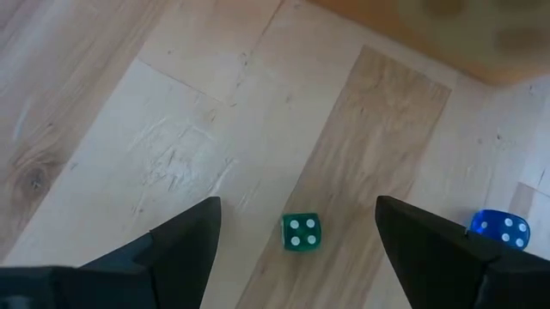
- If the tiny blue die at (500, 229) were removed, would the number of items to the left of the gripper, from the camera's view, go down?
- No
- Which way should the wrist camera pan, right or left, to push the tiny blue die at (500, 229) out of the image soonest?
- Left
